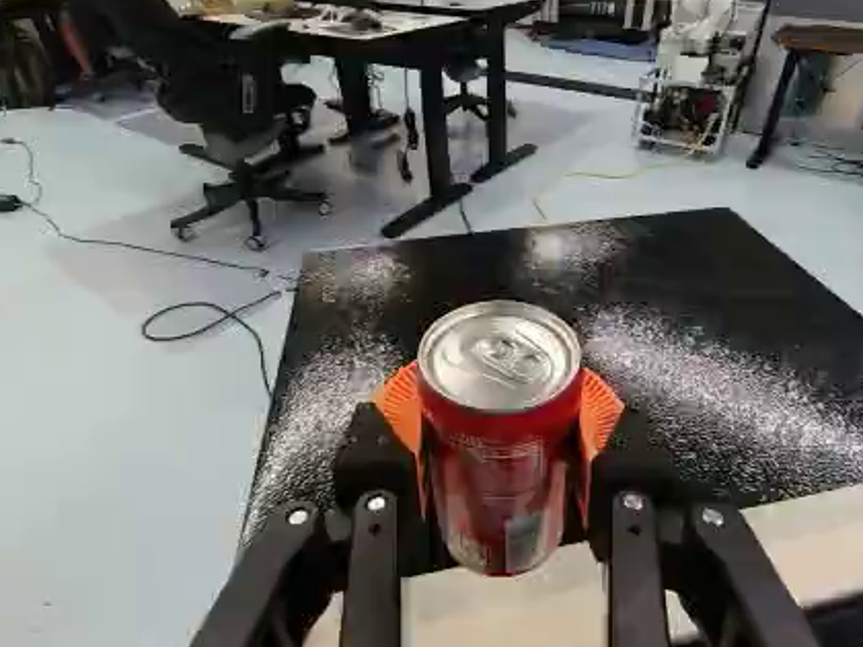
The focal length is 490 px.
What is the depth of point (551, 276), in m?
0.458
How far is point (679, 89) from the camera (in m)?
2.822
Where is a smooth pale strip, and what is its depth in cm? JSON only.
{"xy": [479, 633], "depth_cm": 22.6}
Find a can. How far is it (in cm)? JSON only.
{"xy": [498, 362], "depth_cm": 17.0}
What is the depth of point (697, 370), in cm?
36.0
